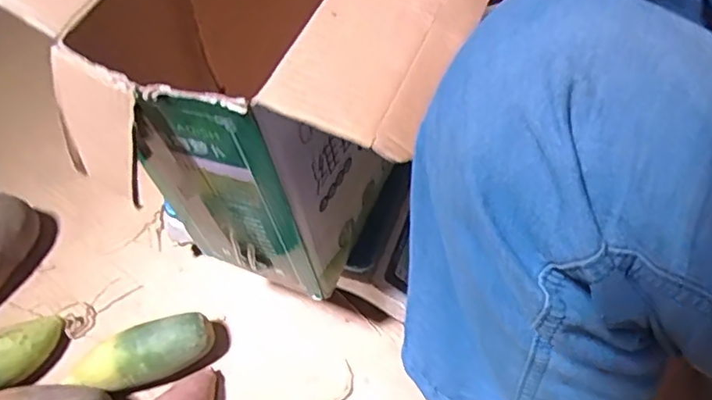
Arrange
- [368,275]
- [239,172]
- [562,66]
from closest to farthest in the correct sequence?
[562,66] → [239,172] → [368,275]

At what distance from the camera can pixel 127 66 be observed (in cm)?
41.4

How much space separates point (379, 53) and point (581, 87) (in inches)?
6.37

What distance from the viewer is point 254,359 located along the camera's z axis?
2.069 feet

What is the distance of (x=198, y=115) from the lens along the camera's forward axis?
13.28 inches

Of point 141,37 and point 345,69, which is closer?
point 345,69

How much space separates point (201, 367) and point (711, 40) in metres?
0.558

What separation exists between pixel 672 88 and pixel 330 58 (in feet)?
0.635

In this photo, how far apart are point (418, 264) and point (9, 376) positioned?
49.1 cm

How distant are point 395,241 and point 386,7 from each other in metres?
0.294

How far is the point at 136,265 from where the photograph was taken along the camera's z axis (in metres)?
0.700

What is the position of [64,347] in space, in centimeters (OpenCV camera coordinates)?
(-31.1, 15.8, 64.5)

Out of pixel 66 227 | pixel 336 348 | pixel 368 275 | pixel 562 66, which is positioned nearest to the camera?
pixel 562 66

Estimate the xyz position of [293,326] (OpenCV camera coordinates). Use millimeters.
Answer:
(-68, 139, 648)

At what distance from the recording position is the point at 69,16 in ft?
1.189

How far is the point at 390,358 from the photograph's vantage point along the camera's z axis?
0.618 m

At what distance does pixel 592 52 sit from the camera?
199mm

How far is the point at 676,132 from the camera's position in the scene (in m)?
0.196

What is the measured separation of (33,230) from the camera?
0.701 metres

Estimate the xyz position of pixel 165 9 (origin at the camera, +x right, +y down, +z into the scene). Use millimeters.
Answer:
(-135, -135, 427)

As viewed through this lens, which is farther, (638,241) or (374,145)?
(374,145)

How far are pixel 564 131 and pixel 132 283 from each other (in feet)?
1.959

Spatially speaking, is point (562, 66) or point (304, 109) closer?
point (562, 66)
